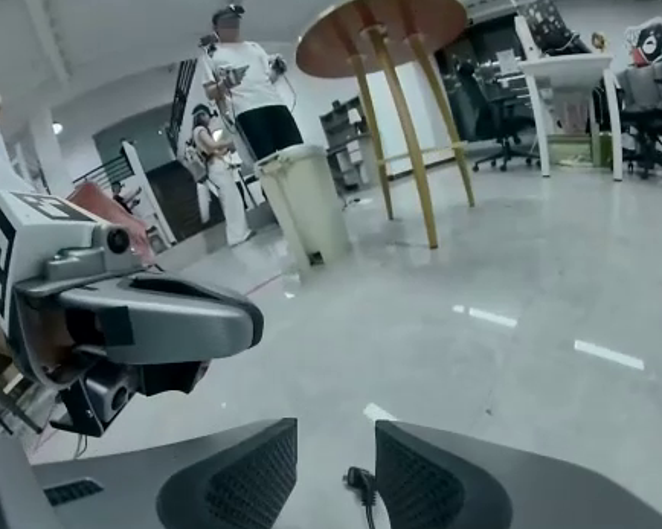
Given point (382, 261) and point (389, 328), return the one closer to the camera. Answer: point (389, 328)
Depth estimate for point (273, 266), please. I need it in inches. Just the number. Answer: 41.9
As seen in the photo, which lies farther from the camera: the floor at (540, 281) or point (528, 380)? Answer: floor at (540, 281)
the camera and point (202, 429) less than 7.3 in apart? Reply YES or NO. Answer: NO
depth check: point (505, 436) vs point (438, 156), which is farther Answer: point (438, 156)
